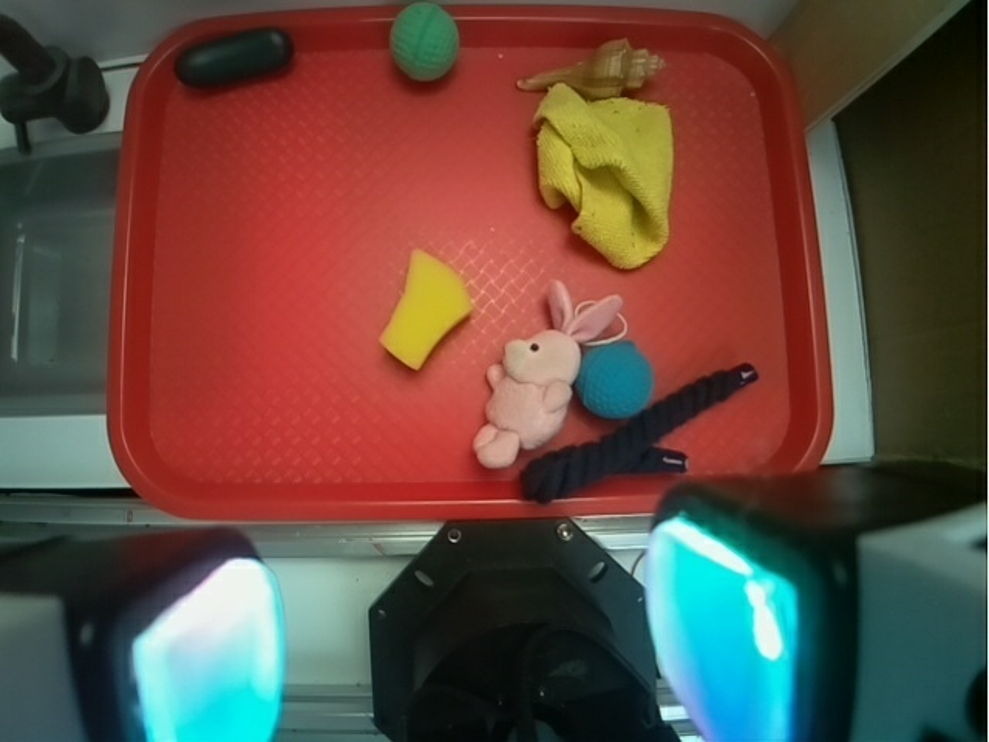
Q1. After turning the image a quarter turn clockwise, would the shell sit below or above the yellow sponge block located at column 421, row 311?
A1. Below.

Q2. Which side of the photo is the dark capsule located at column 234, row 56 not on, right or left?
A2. Right.

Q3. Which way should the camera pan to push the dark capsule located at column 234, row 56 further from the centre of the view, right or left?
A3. Right.

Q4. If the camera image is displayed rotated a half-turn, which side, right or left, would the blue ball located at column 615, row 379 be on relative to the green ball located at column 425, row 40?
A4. Left.

